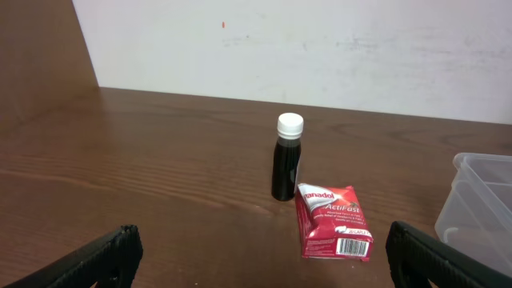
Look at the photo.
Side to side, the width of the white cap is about 2.8 centimeters.
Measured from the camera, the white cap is 29.8 centimeters away.
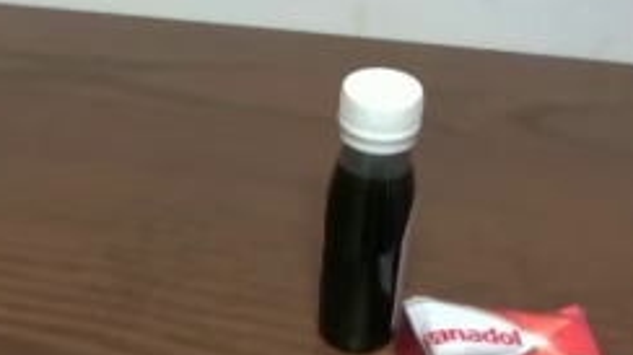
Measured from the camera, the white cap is 29.7 centimeters away.
